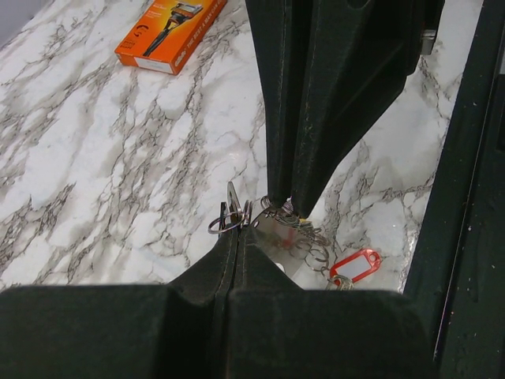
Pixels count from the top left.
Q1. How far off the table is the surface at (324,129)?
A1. 206 mm

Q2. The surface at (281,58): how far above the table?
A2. 219 mm

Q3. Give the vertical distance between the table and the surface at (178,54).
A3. 20 mm

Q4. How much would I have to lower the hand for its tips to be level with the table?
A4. 155 mm

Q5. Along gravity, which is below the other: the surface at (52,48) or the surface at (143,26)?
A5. the surface at (52,48)

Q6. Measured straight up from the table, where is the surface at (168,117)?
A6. 0 mm

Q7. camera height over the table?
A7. 295 mm

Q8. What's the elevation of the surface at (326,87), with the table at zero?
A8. 216 mm

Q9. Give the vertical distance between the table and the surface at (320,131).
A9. 206 mm

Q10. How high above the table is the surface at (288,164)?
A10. 186 mm

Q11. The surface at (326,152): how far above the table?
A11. 198 mm

